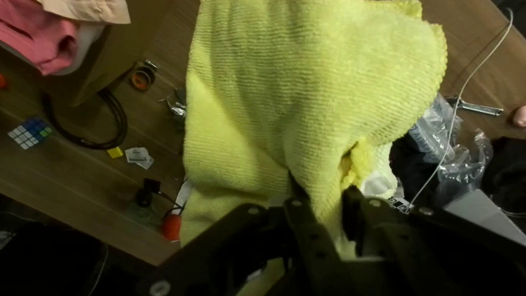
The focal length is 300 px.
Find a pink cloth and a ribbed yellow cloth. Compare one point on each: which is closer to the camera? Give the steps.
Pink cloth: at (37, 32), depth ≈ 33.1 cm
Ribbed yellow cloth: at (314, 75), depth ≈ 12.4 cm
Comparison: 12.4 < 33.1
Closer to the camera: ribbed yellow cloth
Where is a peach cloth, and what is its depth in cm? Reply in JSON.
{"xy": [114, 15], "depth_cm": 29.5}
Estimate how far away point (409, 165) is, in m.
0.665
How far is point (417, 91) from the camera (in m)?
0.128
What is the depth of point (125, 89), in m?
0.739
